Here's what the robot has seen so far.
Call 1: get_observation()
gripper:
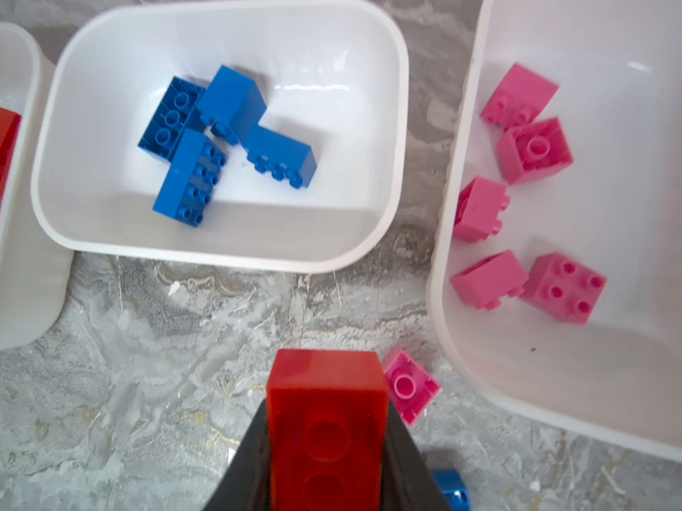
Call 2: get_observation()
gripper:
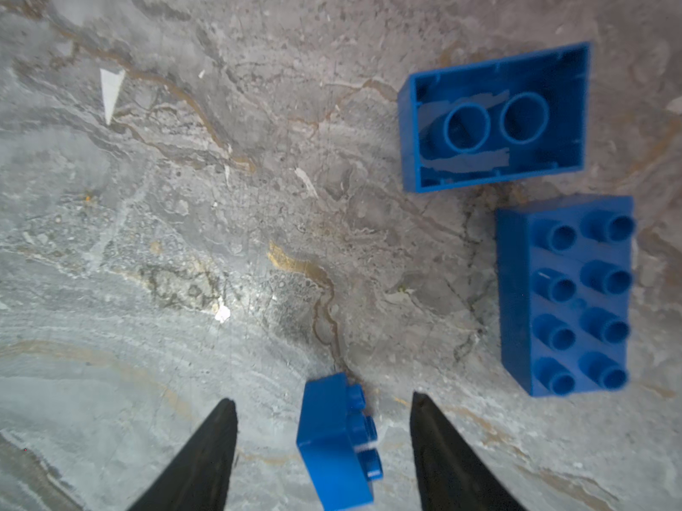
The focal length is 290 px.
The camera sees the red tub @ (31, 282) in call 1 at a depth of 8 in.
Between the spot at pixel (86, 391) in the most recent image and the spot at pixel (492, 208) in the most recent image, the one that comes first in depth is the spot at pixel (492, 208) in the most recent image.
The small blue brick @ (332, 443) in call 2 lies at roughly 4 in from the camera.
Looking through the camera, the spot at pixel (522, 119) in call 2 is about 4 in away.
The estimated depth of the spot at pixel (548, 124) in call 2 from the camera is 4 in.
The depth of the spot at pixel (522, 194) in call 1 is 9 in.
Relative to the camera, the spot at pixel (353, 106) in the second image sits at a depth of 4 in.
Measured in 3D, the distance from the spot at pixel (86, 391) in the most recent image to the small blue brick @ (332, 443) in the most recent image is 5 in.
